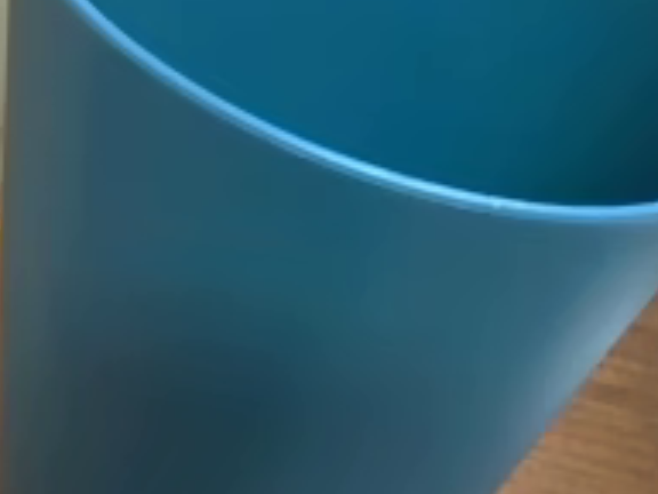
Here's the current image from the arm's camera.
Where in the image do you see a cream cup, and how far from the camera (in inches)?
I don't see any cream cup in this image.

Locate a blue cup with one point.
296,289

